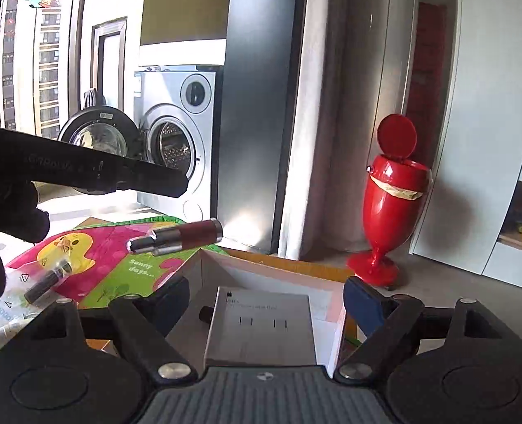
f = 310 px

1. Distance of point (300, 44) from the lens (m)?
1.04 metres
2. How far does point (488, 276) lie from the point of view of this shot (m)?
1.33 metres
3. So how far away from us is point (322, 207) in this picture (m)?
1.44 metres
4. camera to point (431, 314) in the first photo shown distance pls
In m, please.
0.08 metres
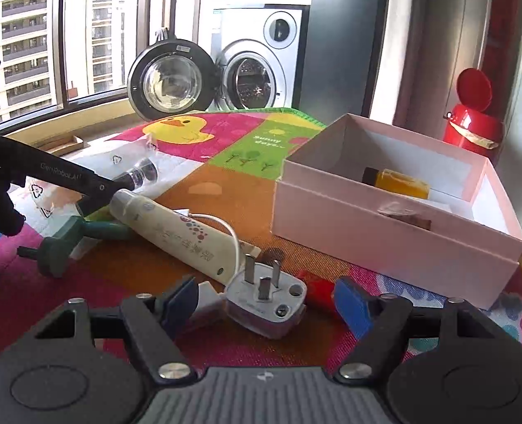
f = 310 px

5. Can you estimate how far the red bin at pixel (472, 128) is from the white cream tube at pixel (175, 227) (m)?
1.14 metres
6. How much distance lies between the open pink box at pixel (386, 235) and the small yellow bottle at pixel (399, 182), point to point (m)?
0.13 metres
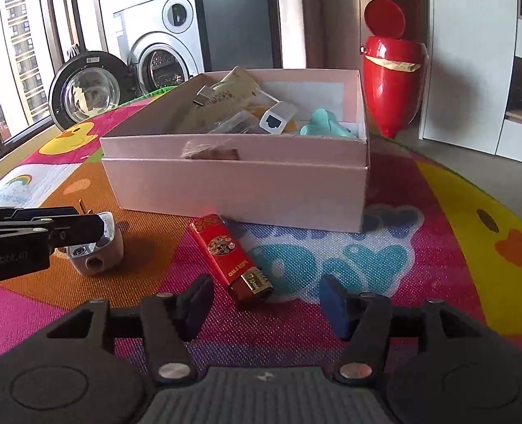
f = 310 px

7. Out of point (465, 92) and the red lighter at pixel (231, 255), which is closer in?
the red lighter at pixel (231, 255)
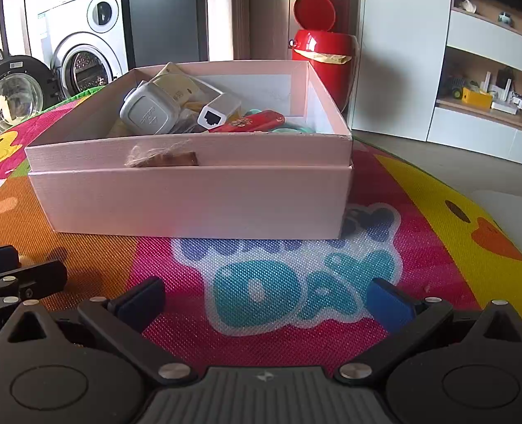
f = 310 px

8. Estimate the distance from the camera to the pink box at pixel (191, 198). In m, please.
0.17 metres
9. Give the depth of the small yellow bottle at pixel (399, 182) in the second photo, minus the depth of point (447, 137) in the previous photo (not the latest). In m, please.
-1.06 metres
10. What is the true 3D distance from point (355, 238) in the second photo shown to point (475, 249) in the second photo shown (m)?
0.09 metres
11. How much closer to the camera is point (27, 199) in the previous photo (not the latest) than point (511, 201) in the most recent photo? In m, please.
0.11 metres
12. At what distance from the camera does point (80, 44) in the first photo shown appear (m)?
1.73 metres
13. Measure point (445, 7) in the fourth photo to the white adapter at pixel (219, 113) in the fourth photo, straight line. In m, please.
1.51 metres
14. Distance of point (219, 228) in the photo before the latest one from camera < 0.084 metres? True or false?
false
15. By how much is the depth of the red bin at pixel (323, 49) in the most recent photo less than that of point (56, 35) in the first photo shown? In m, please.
0.65 metres
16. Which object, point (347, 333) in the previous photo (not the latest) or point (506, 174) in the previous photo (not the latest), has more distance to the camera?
point (506, 174) in the previous photo (not the latest)
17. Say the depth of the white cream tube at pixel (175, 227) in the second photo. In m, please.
0.22 metres
